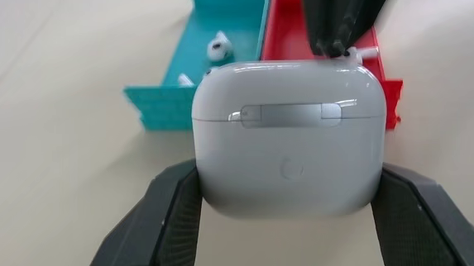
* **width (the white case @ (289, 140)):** 5 centimetres.
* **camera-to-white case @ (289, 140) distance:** 8 centimetres.
